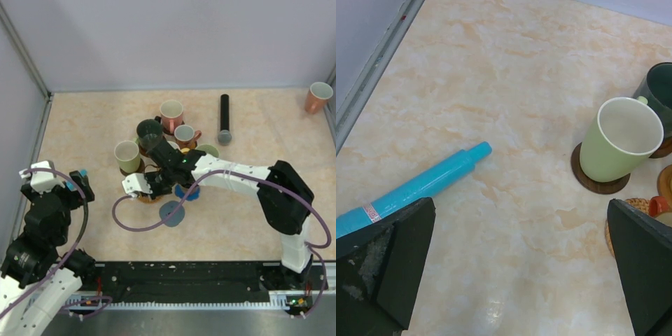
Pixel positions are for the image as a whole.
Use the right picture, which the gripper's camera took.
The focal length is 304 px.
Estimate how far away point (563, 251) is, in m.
0.385
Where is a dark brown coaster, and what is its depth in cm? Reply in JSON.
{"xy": [598, 183], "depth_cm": 42.6}
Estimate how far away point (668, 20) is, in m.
0.623
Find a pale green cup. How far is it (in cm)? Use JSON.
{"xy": [621, 138], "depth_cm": 40.9}
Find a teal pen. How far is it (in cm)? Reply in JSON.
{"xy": [406, 192], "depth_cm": 35.9}
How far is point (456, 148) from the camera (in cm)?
43.1
